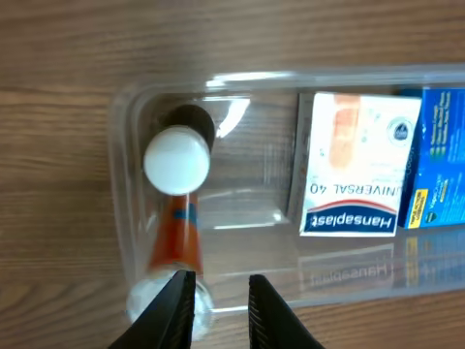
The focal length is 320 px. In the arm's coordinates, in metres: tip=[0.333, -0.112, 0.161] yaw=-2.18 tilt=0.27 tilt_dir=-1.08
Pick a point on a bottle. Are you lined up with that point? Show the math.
Bottle: at (175, 228)
Spot straight below the gripper: (193, 172)
Offset right in the image ≈ -0.014 m
Offset up in the image ≈ -0.017 m
Image right, in the arm's axes = (cos(yaw), sin(yaw)) = (cos(-2.18), sin(-2.18)) = (-0.572, -0.820)
Image up, in the arm's axes = (-sin(yaw), cos(yaw)) = (0.820, -0.572)
Move = offset right × image right + offset up × image up = -0.014 × (-0.572, -0.820) + (-0.017) × (0.820, -0.572) = (-0.006, 0.021) m
Target = tip + move = (0.333, -0.112) + (-0.006, 0.021) = (0.327, -0.091) m
Distance to move = √((-0.006)² + 0.021²) = 0.022 m
Lined up (within 0.02 m)? 0.022 ≥ 0.02, so no
